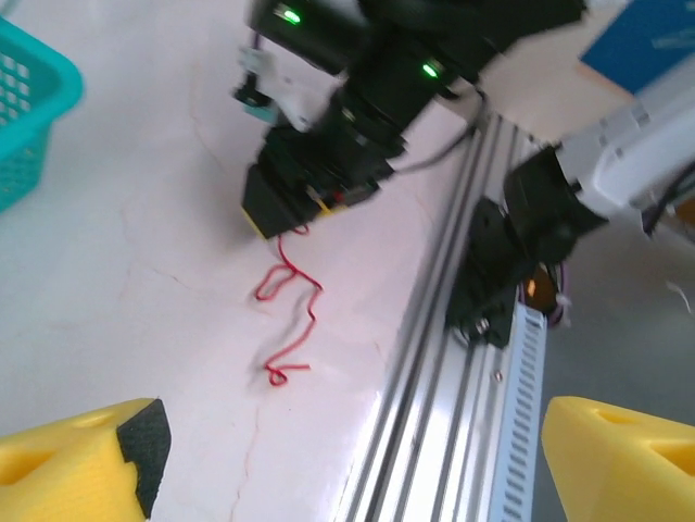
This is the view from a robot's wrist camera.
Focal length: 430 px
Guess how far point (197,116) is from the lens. Roughly 44.4cm.
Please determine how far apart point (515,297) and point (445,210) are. Roughly 12.8cm.
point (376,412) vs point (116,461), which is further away Point (376,412).
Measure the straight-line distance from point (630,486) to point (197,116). Roughly 46.6cm.
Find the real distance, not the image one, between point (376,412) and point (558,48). Roughly 55.0cm.
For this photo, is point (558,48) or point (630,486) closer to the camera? Point (630,486).
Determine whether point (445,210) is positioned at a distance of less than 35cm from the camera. No.
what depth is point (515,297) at Roughly 47.0cm.
